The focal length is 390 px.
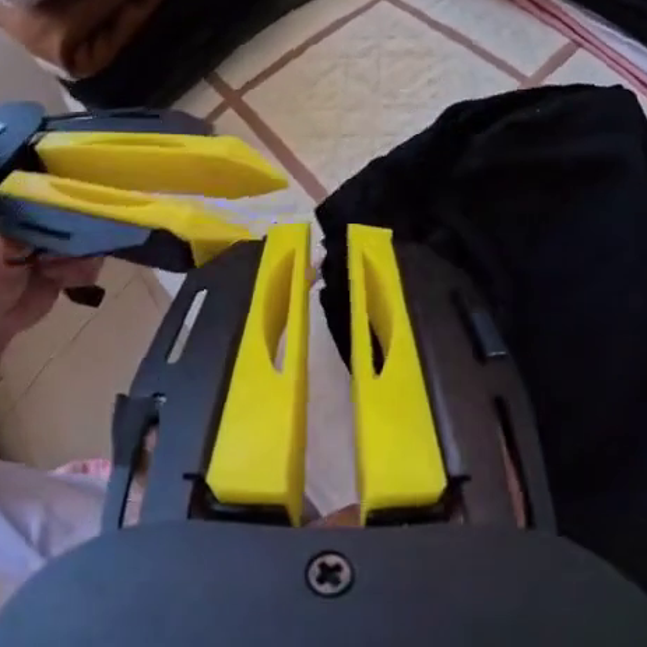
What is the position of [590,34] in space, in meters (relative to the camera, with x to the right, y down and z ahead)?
(0.215, -0.226, 0.209)

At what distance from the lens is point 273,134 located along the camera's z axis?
260mm

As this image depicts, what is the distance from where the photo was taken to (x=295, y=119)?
25.9 cm

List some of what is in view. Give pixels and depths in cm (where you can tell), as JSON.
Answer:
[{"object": "quilted bed", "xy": [366, 80], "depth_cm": 25.4}, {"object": "black short sleeve", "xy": [590, 324]}]

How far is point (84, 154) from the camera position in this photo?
0.132m

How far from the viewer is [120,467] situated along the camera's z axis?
0.220ft

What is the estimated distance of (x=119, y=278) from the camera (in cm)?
94.9

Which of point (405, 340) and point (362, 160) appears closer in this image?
point (405, 340)

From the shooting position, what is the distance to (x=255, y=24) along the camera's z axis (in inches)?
10.94

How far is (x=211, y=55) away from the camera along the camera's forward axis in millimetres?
276

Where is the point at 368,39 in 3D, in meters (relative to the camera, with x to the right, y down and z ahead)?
(0.035, -0.230, 0.263)

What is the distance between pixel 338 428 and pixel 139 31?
315mm

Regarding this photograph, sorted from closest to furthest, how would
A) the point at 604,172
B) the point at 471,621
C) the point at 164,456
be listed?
the point at 471,621
the point at 164,456
the point at 604,172

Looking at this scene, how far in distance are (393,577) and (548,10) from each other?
1.276 ft

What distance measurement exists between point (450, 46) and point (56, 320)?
1172 mm

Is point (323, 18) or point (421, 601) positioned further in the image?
point (323, 18)

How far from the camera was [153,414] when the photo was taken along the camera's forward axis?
74 millimetres

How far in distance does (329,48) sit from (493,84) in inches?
5.42
